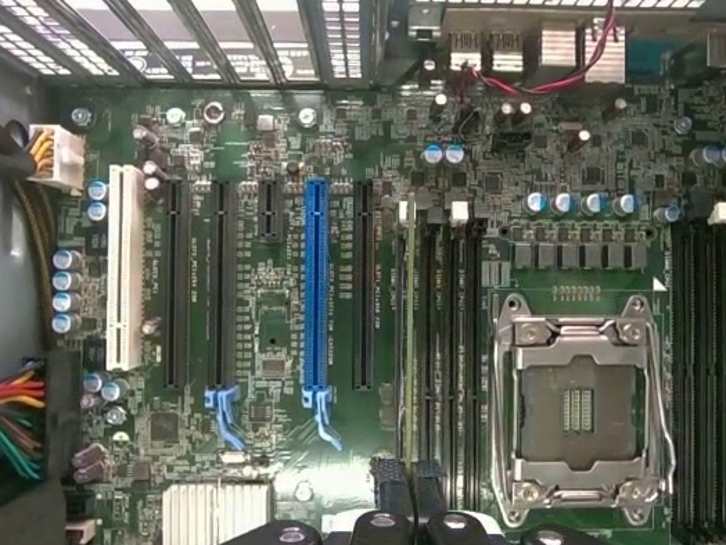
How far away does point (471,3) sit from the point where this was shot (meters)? 0.210 meters from the camera.
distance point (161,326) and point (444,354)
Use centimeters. I'd say 12.4 centimeters.
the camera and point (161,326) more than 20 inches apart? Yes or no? no
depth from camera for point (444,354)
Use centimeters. I'd estimate 24.2 centimeters.
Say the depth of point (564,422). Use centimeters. Point (564,422) sits about 23.9 centimeters away.
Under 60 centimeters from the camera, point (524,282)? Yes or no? yes
